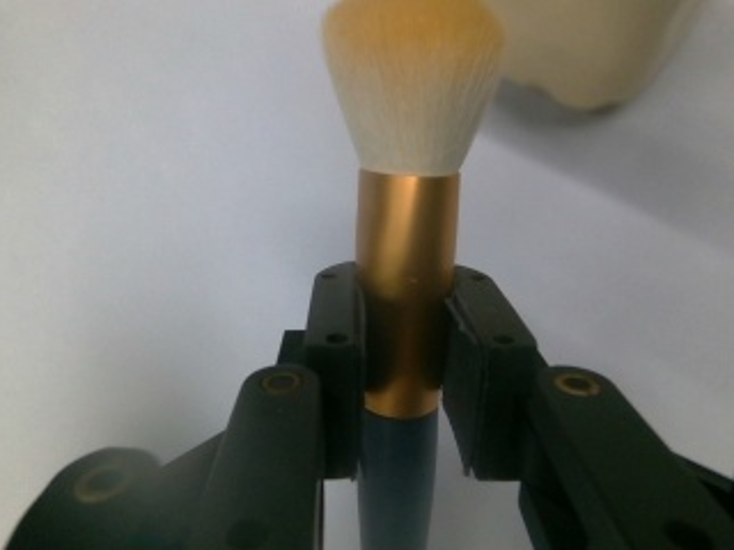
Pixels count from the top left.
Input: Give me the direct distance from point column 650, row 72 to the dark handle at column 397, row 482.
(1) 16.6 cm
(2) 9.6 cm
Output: (1) 16.6 cm
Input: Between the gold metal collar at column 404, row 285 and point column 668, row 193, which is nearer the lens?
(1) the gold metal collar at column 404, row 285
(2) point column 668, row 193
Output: (1) the gold metal collar at column 404, row 285
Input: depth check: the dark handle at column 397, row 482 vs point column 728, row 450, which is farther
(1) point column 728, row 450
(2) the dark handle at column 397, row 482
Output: (1) point column 728, row 450
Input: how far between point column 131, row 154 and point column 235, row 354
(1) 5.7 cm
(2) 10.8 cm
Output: (2) 10.8 cm
